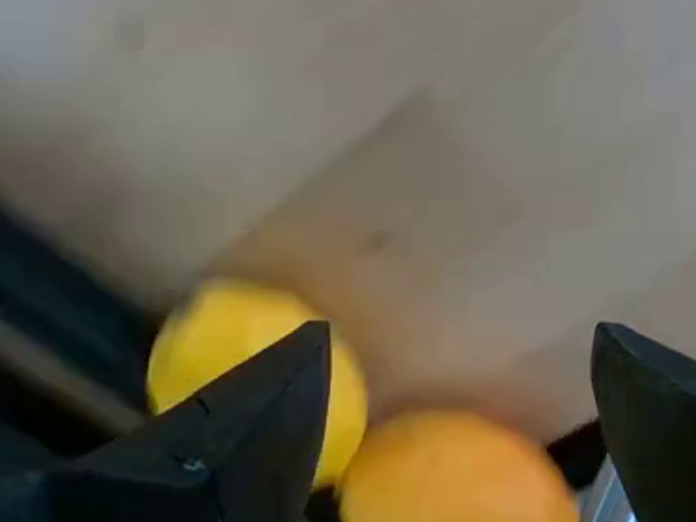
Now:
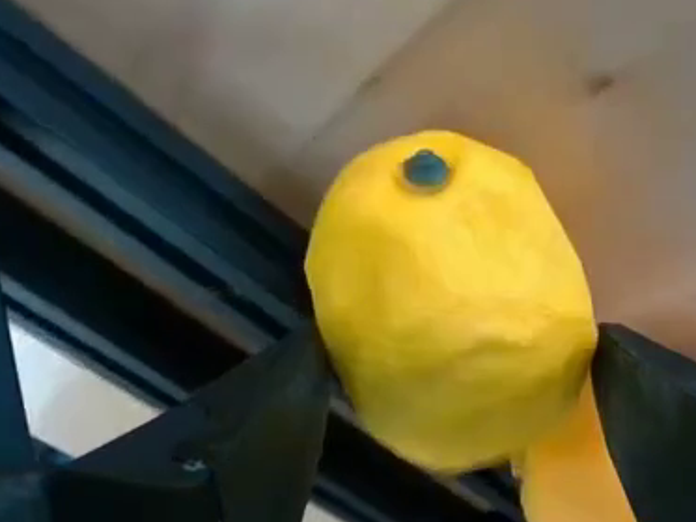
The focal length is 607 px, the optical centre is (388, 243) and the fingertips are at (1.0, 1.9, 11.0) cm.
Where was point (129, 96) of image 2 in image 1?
[66, 246]
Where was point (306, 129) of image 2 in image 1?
[189, 263]
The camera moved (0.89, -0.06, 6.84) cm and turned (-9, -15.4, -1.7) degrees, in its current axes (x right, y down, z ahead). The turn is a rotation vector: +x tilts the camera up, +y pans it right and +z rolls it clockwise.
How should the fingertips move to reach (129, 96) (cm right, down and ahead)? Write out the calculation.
Same point in image 1: (66, 246)
Lens distortion: small
Corrected for the turn = (66, 246) rotated by (9, 15.4, 1.7) degrees = (252, 147)
Disparity in x = 252 − 129 = 123 px
Pixels from centre = 252 − 388 = -136 px
Depth = (focal length × move right − pixels from centre × move ahead) ÷ disparity = (607 × 0.89 − (-136) × 6.84) ÷ 123 = (540.23 − (-930.24)) ÷ 123 = 1470.47 ÷ 123 = 12.0 cm
Right of the camera = (x − centre x) × depth ÷ focal length = (129 − 388) × 12.0 ÷ 607 = -5.1 cm
Down from the camera = (y − centre y) × depth ÷ focal length = (96 − 243) × 12.0 ÷ 607 = -2.9 cm
Offset = (right, down, depth) − fingertips = (-5.1, -2.9, 12.0) − (1.0, 1.9, 11.0) = (-6.1, -4.8, 1.0) cm
Would the fingertips close on that exact spot? no
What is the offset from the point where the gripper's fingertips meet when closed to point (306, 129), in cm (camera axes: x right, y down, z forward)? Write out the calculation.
Same point in image 1: (189, 263)
Lens distortion: small
Corrected for the turn = (189, 263) rotated by (9, 15.4, 1.7) degrees = (359, 165)
Disparity in x = 359 − 306 = 53 px
Pixels from centre = 359 − 388 = -29 px
Depth = (focal length × move right − pixels from centre × move ahead) ÷ disparity = (607 × 0.89 − (-29) × 6.84) ÷ 53 = (540.23 − (-198.36)) ÷ 53 = 738.59 ÷ 53 = 13.9 cm
Right of the camera = (x − centre x) × depth ÷ focal length = (306 − 388) × 13.9 ÷ 607 = -1.9 cm
Down from the camera = (y − centre y) × depth ÷ focal length = (129 − 243) × 13.9 ÷ 607 = -2.6 cm
Offset = (right, down, depth) − fingertips = (-1.9, -2.6, 13.9) − (1.0, 1.9, 11.0) = (-2.9, -4.5, 2.9) cm
Would the fingertips close on that exact spot? no
